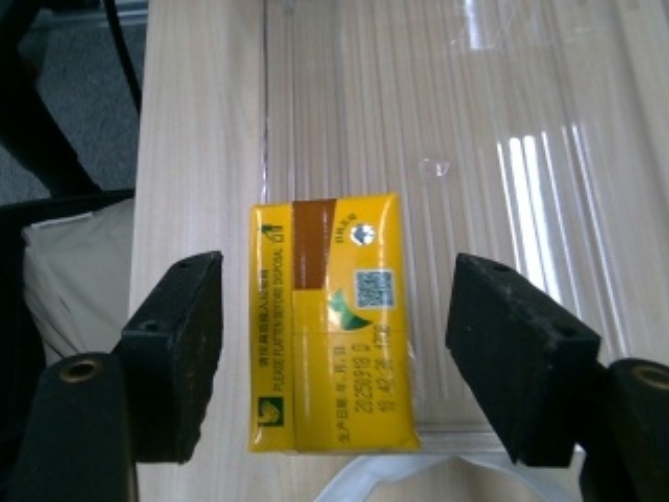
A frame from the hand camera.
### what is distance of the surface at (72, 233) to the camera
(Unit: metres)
around 0.337 m

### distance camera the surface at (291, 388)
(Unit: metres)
around 0.107 m

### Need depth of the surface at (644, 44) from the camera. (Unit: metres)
around 0.262 m

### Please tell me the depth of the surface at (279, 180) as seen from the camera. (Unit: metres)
around 0.249 m

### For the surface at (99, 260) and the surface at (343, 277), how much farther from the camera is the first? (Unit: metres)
around 0.208 m

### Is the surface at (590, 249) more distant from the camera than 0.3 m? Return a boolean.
false

